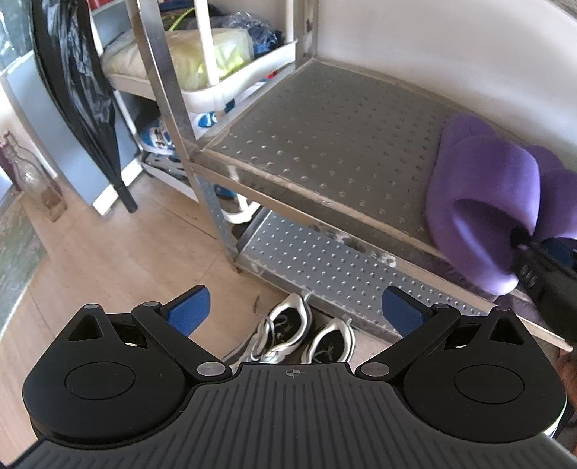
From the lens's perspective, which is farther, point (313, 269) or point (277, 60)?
point (313, 269)

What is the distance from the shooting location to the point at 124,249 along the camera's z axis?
22.65 inches

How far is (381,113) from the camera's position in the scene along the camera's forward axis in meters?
0.32

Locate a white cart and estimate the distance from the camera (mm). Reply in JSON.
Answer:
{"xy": [235, 84], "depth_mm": 313}

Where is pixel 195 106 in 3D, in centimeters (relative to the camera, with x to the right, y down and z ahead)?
(-11.5, -15.5, 30.1)

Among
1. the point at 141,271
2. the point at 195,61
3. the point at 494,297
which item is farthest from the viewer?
the point at 141,271

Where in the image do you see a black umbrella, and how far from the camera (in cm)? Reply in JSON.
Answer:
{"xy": [78, 84], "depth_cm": 31.4}

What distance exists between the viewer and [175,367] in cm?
6.2

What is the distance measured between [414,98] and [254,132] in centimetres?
23.9

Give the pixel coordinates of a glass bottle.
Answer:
(34, 177)

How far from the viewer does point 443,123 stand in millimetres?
311

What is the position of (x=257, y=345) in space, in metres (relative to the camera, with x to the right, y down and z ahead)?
(-0.047, 0.165, 0.391)

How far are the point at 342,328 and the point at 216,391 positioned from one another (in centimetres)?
35.4

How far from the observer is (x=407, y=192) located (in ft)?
0.82

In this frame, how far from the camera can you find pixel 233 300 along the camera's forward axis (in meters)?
0.51

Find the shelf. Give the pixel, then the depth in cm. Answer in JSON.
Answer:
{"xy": [309, 140], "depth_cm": 28.8}

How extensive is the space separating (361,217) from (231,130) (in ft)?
0.58

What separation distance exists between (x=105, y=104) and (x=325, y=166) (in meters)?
0.42

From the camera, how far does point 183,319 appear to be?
4.29 inches

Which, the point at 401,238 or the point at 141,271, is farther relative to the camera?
the point at 141,271

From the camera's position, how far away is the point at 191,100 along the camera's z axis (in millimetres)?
292
